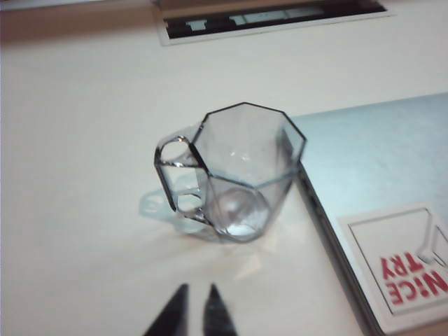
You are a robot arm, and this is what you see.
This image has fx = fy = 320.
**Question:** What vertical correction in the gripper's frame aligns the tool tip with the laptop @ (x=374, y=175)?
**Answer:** Go 8 cm down.

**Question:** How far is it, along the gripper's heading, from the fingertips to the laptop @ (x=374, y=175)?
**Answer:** 21 cm in the pointing direction.

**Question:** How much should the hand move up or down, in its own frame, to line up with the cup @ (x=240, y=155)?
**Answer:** Move the gripper 7 cm down.

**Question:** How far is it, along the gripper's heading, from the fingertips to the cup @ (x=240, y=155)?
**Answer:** 24 cm in the pointing direction.

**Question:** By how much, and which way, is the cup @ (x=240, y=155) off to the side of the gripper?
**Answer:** Roughly 2 cm right.

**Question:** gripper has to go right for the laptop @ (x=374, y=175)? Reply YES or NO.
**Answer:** YES

